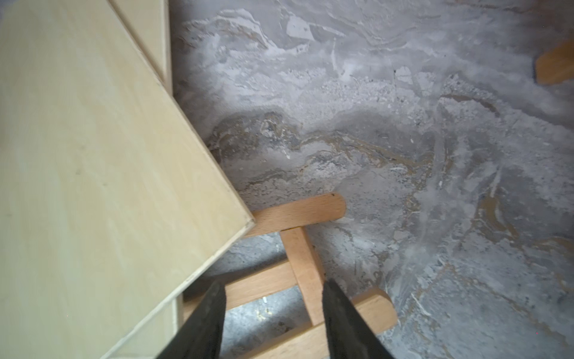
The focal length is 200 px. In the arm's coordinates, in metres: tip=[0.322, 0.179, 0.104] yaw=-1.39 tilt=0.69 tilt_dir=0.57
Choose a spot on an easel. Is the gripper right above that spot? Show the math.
Easel: pixel (305, 264)
Spot straight below the gripper: (300, 264)
Offset right in the picture ≈ 0.004 m
Offset up in the picture ≈ 0.000 m
Picture right, in the arm's axes = (cos(yaw), sin(yaw)) = (cos(-1.39), sin(-1.39)) = (0.180, -0.984)
Picture up, in the arm's axes = (-sin(yaw), cos(yaw)) = (0.984, 0.180)
Move = offset right * picture right + offset up * picture up = 0.004 * (0.180, -0.984) + 0.000 * (0.984, 0.180) = (0.001, -0.004) m
Goal = tip + move = (0.322, 0.179) + (0.001, -0.004) = (0.323, 0.175) m
Distance to move = sqrt(0.001^2 + (-0.004)^2) = 0.004 m
Lined up (within 0.02 m)? 0.004 < 0.02, so yes
